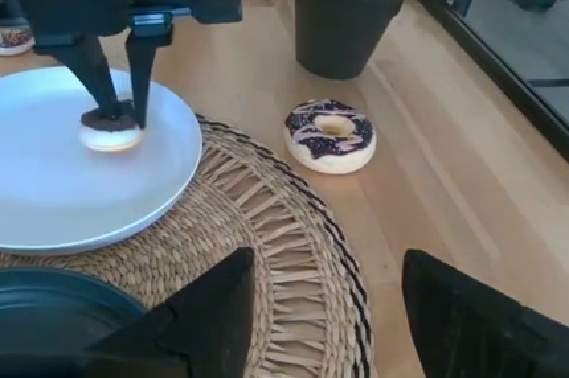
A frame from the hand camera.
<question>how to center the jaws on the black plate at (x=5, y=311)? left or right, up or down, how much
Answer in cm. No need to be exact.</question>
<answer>17 centimeters left, 8 centimeters down</answer>
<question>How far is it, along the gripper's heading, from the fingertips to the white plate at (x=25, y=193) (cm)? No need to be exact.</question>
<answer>19 centimeters</answer>
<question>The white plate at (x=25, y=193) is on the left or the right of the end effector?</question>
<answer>left</answer>
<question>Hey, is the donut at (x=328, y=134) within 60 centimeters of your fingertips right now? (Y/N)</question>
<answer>Y</answer>
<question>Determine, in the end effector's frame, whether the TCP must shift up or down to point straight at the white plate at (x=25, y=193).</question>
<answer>down</answer>
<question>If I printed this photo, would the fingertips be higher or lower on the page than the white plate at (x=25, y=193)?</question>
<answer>lower</answer>
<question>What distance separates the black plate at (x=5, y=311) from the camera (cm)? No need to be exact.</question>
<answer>23 centimeters</answer>
